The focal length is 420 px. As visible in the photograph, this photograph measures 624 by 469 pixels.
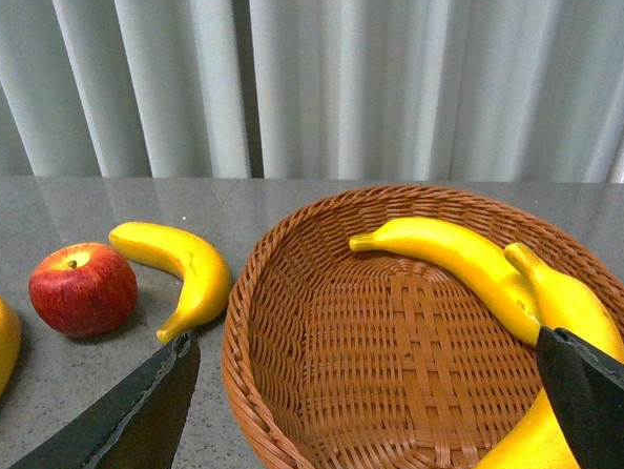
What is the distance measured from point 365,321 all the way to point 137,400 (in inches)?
10.41

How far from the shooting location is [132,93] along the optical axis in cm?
63.1

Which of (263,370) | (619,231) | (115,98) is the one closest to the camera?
(263,370)

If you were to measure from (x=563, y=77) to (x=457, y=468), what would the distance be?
1.819 ft

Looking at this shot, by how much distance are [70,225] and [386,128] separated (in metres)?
0.444

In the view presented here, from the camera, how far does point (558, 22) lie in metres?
0.524

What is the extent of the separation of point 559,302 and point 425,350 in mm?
94

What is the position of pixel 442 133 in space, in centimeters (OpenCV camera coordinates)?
(19.0, -14.7, 60.7)

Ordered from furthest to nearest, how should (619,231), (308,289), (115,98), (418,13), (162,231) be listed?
(115,98) → (418,13) → (619,231) → (162,231) → (308,289)

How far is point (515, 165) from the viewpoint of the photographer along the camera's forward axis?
2.024 feet

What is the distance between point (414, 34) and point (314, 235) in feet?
1.138

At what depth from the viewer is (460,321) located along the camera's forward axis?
12.76 inches

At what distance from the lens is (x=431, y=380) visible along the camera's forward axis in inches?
10.81

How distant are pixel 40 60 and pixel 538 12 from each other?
668 millimetres

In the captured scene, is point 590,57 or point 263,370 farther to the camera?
point 590,57

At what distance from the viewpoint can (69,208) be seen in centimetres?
55.4

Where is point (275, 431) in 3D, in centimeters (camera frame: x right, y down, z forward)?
(-1.6, 8.6, 18.0)

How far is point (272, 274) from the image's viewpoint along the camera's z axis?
0.318m

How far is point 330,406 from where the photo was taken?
0.257 metres

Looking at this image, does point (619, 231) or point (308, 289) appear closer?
point (308, 289)

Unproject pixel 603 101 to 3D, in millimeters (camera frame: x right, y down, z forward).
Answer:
(404, -184, 571)

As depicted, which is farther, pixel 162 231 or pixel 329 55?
pixel 329 55

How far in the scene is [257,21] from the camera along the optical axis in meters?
0.543
